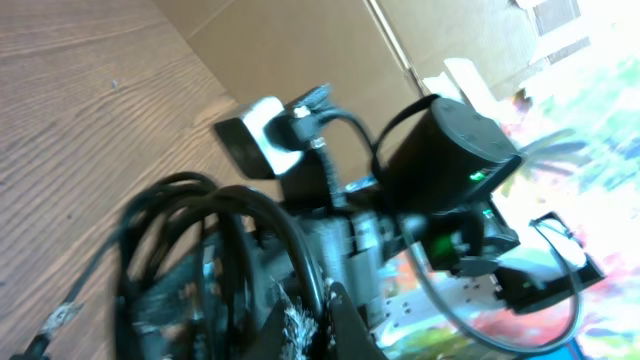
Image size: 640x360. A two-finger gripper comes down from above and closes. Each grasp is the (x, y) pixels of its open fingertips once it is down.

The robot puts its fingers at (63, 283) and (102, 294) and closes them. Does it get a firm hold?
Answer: No

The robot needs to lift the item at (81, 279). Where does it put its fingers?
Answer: [[68, 258], [114, 266]]

